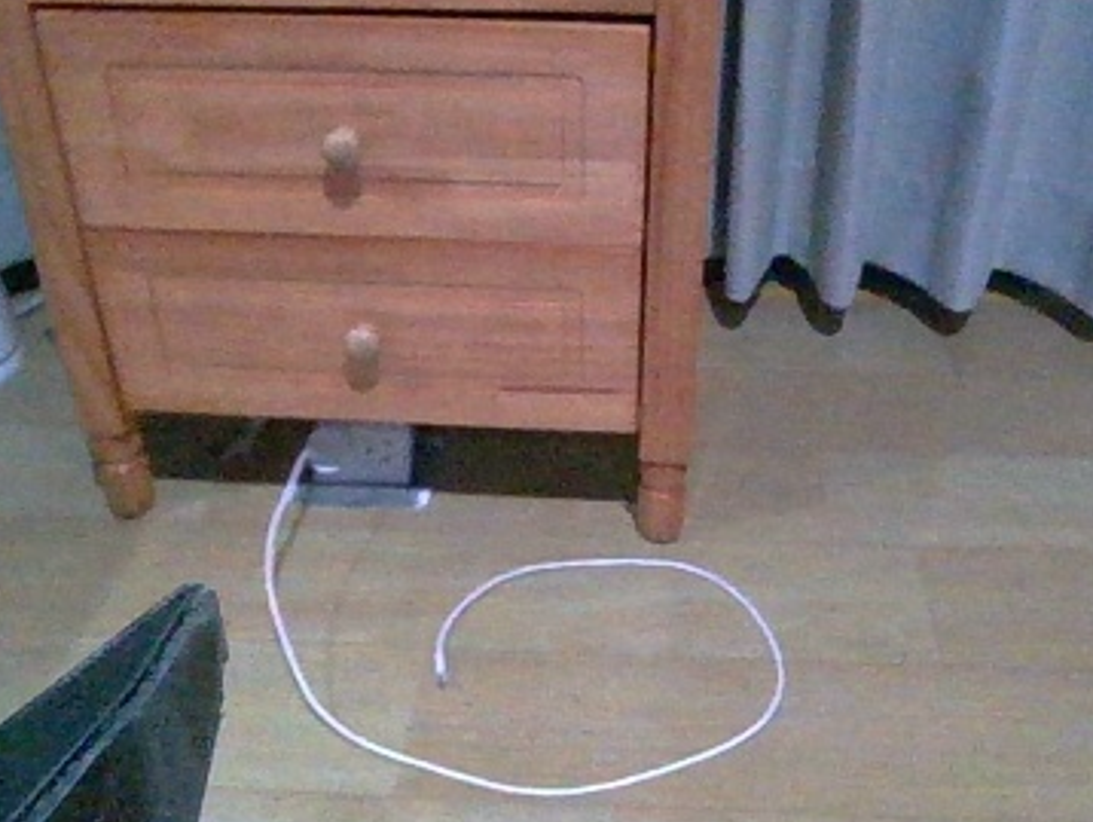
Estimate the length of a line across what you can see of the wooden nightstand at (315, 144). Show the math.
Real span ≈ 46.0 cm
Edges: (10, 130), (708, 162)
Span in the image = √((708 − 10)² + (162 − 130)²) = 699 px
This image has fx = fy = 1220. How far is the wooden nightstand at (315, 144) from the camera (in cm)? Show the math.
Distance from the camera = focal length × real span / span in the image = 1220 × 46.0 / 699 = 80.3 cm
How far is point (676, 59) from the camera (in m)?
0.756
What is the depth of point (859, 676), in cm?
83.9
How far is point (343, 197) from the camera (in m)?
0.810
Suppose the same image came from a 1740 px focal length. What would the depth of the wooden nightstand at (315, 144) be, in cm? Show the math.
Distance from the camera = focal length × real span / span in the image = 1740 × 46.0 / 699 = 114.5 cm
